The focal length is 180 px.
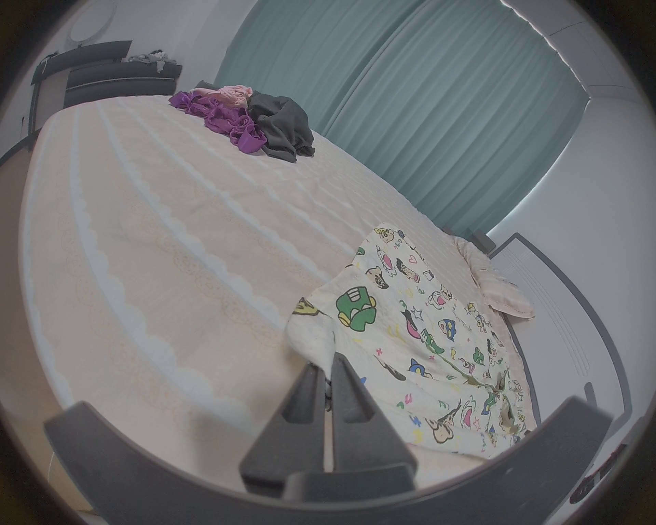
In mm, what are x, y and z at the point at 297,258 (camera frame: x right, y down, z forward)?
(-32, -5, 194)

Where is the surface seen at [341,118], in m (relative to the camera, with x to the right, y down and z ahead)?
(0.127, -1.186, 1.205)

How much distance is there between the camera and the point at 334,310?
0.171 m

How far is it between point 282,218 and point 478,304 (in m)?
0.715

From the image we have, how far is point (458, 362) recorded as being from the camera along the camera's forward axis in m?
0.213

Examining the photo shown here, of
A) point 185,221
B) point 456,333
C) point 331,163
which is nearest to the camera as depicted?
point 185,221

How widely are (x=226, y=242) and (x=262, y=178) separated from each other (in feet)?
0.550

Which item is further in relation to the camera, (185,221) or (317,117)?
(317,117)

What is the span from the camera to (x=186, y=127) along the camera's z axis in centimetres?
25.6

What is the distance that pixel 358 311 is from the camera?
18.1 centimetres

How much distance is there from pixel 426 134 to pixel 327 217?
1454mm

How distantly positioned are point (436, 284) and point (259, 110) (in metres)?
0.639

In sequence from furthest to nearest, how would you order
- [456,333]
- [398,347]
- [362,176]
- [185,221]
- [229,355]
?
[362,176] → [456,333] → [398,347] → [185,221] → [229,355]

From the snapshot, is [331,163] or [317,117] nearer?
[331,163]

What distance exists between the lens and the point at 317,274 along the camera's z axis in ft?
0.637

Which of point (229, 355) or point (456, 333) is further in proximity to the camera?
point (456, 333)

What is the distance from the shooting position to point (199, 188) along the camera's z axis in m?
0.178

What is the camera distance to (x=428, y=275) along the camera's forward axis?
352 mm

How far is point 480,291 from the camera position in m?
0.650

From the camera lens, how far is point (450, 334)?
257mm

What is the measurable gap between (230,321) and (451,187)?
173.4 centimetres

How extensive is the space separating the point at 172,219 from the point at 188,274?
67 millimetres

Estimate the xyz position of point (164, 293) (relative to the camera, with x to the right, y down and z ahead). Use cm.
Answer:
(-11.4, 2.2, 9.6)
